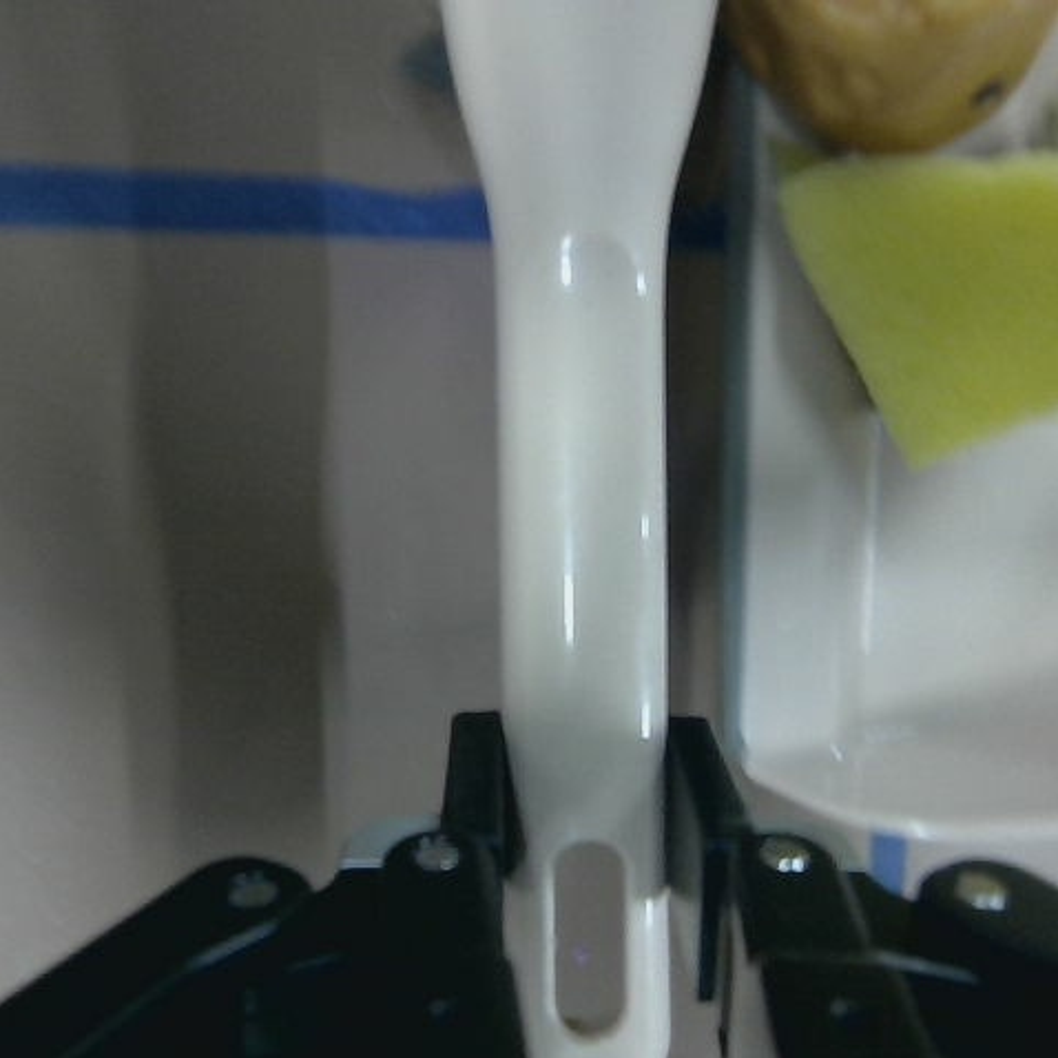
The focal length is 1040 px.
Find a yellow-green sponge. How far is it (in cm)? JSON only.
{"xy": [997, 293], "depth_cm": 19.2}
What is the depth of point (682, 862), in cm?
13.7
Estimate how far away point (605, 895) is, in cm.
14.6
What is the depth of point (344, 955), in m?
0.104
